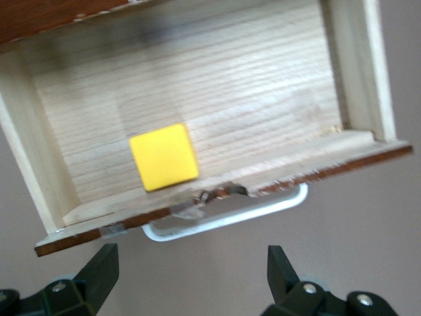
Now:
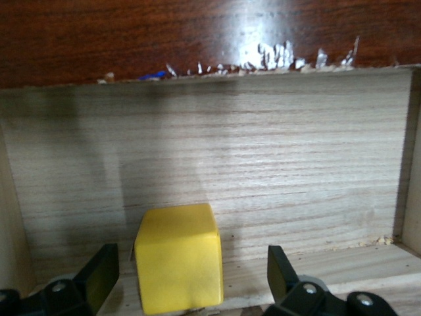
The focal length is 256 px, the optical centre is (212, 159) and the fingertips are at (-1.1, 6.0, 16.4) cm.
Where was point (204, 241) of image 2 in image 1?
[175, 130]
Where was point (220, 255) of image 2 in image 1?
[189, 140]
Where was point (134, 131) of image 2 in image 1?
[122, 80]
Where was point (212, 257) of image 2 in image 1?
[183, 141]
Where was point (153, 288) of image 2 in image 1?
[148, 171]
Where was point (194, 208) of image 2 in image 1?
[173, 125]
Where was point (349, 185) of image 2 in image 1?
[291, 88]
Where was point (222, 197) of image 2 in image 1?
[193, 116]
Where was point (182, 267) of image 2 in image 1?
[164, 152]
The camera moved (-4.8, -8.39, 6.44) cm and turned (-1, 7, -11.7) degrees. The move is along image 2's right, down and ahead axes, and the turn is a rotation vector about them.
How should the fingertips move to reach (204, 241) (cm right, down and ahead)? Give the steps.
Same point in image 1: (175, 130)
Lens distortion: small
Corrected for the turn = (175, 130) rotated by (1, -7, 11.7) degrees = (150, 114)
Disparity in y = 114 - 241 = -127 px
Pixels from centre = 114 - 159 = -45 px
Depth = (focal length * move down - pixels from centre * move ahead) / disparity = (256 * (-8.39) - (-45) * 6.44) / (-127) = (-2147.84 - (-289.8)) / (-127) = -1858.04 / (-127) = 14.6 cm
Right of the camera = (x - centre x) * depth / focal length = (204 - 212) * 14.6 / 256 = -0.5 cm
Down from the camera = (y - centre y) * depth / focal length = (241 - 159) * 14.6 / 256 = 4.7 cm
From the fingertips = (right, down, depth) - fingertips = (-0.5, 4.7, 14.6) - (-1.1, 6.0, 16.4) = (0.6, -1.3, -1.8) cm
Between the fingers? maybe
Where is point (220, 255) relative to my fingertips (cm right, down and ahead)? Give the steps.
Same point in image 1: (189, 140)
Lens distortion: small
Corrected for the turn = (189, 140) rotated by (1, -7, 11.7) degrees = (162, 128)
Disparity in y = 128 - 255 = -127 px
Pixels from centre = 128 - 159 = -31 px
Depth = (focal length * move down - pixels from centre * move ahead) / disparity = (256 * (-8.39) - (-31) * 6.44) / (-127) = (-2147.84 - (-199.64)) / (-127) = -1948.2 / (-127) = 15.3 cm
Right of the camera = (x - centre x) * depth / focal length = (220 - 212) * 15.3 / 256 = 0.5 cm
Down from the camera = (y - centre y) * depth / focal length = (255 - 159) * 15.3 / 256 = 5.7 cm
From the fingertips = (right, down, depth) - fingertips = (0.5, 5.7, 15.3) - (-1.1, 6.0, 16.4) = (1.6, -0.3, -1.1) cm
Between the fingers? yes
